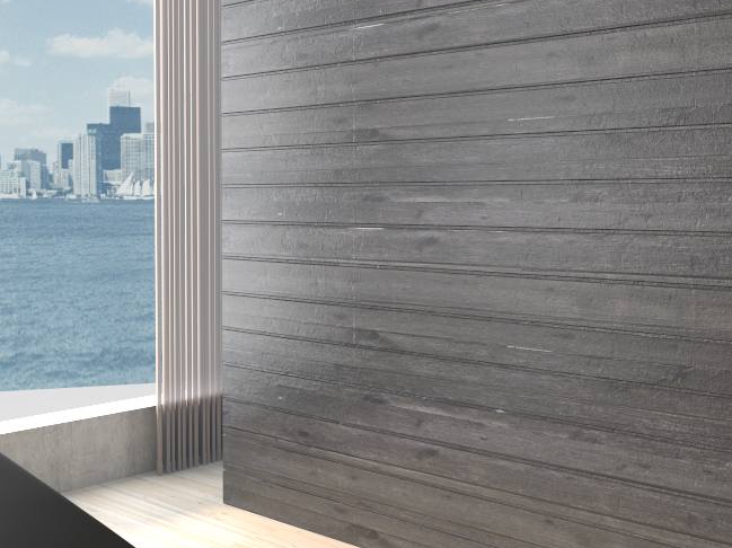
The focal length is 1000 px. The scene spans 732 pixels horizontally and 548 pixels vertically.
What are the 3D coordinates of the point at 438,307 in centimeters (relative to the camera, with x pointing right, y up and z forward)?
(21, -10, 291)

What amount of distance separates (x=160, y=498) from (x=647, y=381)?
1.95 metres

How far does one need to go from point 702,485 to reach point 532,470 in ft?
1.56

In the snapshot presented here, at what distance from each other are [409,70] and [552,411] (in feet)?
3.48

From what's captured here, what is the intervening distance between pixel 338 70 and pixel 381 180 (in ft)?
1.29

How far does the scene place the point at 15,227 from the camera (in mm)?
30893

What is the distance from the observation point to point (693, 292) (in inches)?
93.9

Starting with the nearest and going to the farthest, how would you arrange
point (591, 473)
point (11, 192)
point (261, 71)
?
point (591, 473) → point (261, 71) → point (11, 192)

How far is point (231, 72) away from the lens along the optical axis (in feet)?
11.4

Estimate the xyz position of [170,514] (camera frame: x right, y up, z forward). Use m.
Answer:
(-0.67, -0.83, 3.50)

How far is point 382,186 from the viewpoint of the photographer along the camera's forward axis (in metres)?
3.02

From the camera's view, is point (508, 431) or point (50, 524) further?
point (508, 431)

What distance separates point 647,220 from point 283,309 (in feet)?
4.42

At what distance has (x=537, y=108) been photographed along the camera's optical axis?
2642 millimetres

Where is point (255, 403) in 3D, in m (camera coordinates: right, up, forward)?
(-0.38, -0.44, 3.48)

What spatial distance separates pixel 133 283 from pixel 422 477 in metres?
30.1

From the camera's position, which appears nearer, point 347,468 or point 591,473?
point 591,473

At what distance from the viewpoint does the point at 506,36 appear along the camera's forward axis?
8.83 ft

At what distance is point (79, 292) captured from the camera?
3163 centimetres

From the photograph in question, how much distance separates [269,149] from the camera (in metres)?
3.37

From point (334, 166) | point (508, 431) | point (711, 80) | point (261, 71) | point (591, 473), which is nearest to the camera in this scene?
point (711, 80)

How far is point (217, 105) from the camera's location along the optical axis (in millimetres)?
4080

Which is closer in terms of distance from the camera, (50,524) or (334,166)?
(50,524)
